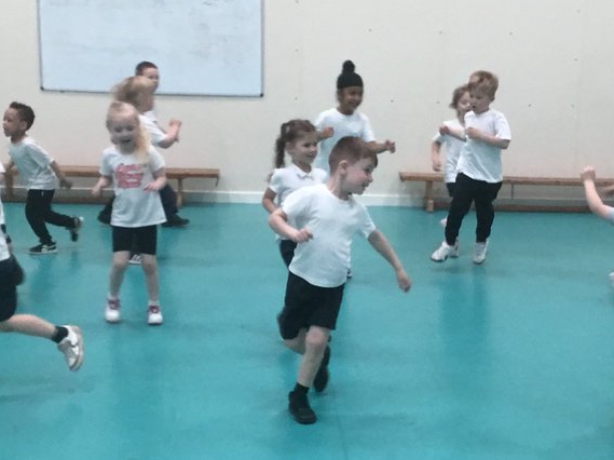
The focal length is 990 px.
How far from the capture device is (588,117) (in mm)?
10825

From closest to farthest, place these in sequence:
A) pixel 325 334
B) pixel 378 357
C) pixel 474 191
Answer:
pixel 325 334 → pixel 378 357 → pixel 474 191

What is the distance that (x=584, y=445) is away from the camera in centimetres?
440

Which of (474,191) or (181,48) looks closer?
(474,191)

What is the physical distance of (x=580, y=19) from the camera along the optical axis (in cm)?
1066

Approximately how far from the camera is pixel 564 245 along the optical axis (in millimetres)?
8916

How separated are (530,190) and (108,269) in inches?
213

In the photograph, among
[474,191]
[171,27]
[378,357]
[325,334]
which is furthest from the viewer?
[171,27]

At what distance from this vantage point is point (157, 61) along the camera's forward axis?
10.6m

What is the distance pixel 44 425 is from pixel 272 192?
6.14 feet

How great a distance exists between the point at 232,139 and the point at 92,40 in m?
1.76

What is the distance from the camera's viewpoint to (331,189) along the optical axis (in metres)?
4.65

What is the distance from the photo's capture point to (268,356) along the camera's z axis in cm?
556

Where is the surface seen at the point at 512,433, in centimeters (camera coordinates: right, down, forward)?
(96, 95, 454)

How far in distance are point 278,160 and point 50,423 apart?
2456mm

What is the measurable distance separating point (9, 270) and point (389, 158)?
6553 mm

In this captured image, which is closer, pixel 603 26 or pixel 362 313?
pixel 362 313

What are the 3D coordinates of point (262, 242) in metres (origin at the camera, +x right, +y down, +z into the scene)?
(-0.38, 0.11, 8.76)

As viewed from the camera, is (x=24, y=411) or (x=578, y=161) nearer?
(x=24, y=411)

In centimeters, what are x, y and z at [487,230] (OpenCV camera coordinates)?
(144, 0, 781)

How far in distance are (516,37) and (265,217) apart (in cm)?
341

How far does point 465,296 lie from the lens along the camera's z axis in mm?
6942

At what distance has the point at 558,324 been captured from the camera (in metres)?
6.30
